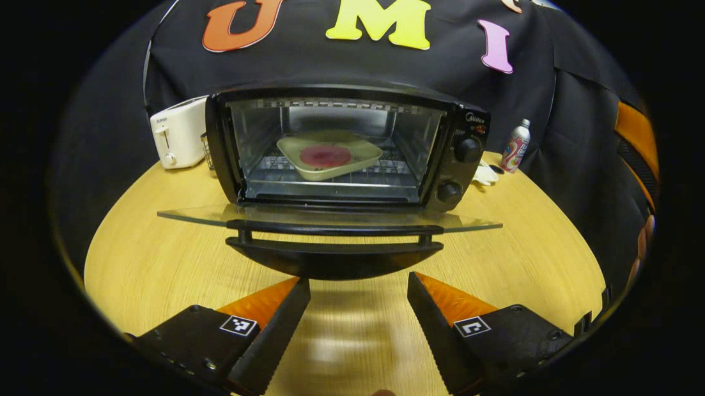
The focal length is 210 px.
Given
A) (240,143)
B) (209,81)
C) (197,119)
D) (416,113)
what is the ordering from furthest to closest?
1. (209,81)
2. (197,119)
3. (240,143)
4. (416,113)

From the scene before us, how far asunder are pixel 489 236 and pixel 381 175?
0.212m

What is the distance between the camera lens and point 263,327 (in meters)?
0.075

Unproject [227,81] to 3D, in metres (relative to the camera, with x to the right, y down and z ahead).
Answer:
(-0.403, -0.411, 0.451)

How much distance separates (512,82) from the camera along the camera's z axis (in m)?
0.471

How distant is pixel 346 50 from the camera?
456 millimetres

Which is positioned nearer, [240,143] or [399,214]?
[240,143]

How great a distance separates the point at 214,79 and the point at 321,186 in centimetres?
60.1

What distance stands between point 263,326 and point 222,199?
28.7cm

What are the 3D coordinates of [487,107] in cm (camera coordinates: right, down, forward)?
(48.9, -37.4, 55.7)

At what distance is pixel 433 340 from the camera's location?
78 mm

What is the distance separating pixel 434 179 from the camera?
0.241 metres

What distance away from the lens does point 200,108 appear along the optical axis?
0.321 m

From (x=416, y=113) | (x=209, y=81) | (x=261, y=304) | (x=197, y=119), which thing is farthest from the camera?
(x=209, y=81)

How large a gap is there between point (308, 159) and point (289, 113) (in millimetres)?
195

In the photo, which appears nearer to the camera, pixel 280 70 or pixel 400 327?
pixel 400 327

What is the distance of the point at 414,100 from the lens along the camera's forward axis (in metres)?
0.177

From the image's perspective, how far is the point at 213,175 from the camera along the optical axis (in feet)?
1.118

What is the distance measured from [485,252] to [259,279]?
1.003 ft

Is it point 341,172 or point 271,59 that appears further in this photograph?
point 271,59

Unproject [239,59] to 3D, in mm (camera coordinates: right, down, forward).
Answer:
(-359, -477, 413)

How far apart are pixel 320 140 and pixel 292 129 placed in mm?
102

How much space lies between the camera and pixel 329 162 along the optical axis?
29.0cm
